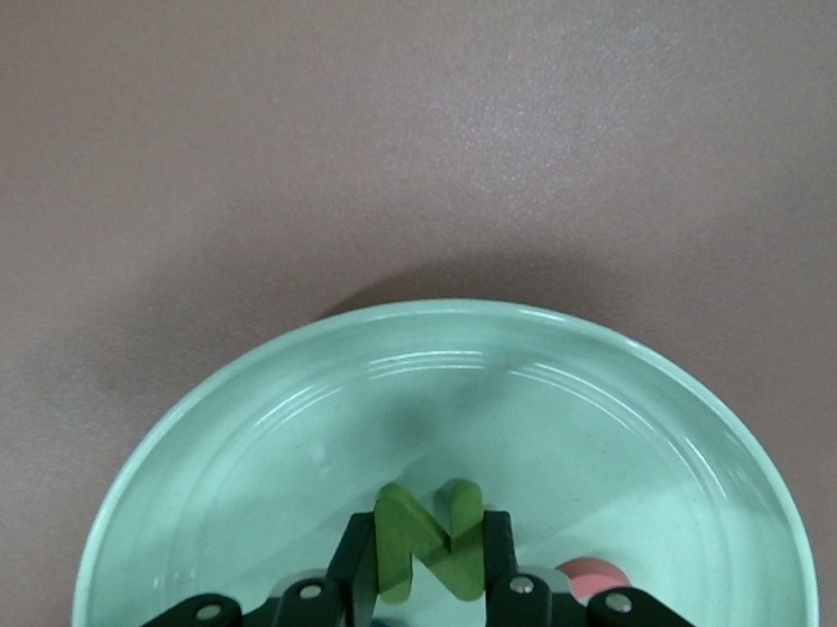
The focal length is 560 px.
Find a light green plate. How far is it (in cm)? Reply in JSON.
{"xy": [612, 458], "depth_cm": 16.2}
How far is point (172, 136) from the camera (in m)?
0.15
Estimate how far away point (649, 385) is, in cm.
14.2
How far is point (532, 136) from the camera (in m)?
0.15
